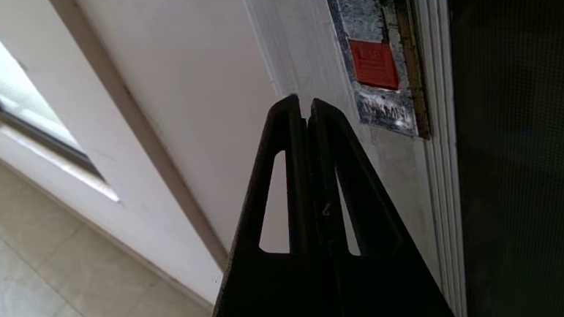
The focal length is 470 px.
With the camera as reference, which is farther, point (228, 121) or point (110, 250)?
point (110, 250)

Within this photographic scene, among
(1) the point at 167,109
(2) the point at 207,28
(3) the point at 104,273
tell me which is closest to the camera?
(2) the point at 207,28

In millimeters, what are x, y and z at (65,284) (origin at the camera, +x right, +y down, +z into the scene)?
(-910, 525, 1981)

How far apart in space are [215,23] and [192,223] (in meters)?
0.679

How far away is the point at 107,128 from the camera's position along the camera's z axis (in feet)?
3.363

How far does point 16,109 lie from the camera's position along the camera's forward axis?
5.808 feet

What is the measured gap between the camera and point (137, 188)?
1206mm

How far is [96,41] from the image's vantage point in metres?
0.819

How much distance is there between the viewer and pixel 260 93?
2.016 ft

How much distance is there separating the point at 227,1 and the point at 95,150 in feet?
2.717

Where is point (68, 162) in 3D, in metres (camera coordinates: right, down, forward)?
(-0.785, 0.013, 1.706)

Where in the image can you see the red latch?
[373,64]

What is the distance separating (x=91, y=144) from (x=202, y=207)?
14.00 inches

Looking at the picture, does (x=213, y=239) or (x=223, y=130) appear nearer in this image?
(x=223, y=130)

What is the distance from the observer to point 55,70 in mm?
978

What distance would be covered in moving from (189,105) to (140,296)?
1325mm

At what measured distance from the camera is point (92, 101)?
3.165 ft

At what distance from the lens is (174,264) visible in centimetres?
161.1
